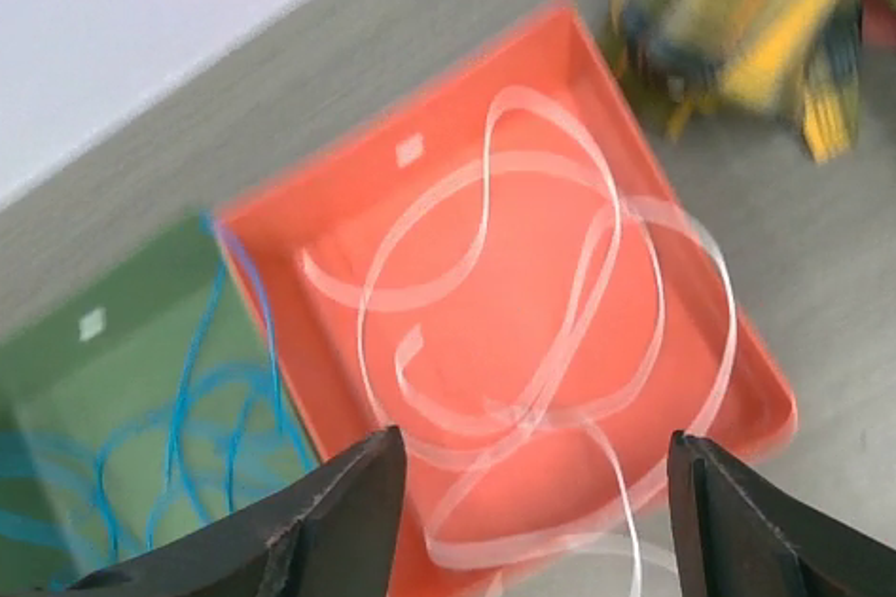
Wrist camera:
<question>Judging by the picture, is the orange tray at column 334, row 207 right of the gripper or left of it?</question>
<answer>Left.</answer>
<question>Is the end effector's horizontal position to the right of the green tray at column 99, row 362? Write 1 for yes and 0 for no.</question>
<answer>1</answer>
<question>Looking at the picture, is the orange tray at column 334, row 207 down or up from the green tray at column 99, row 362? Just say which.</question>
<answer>Up.</answer>
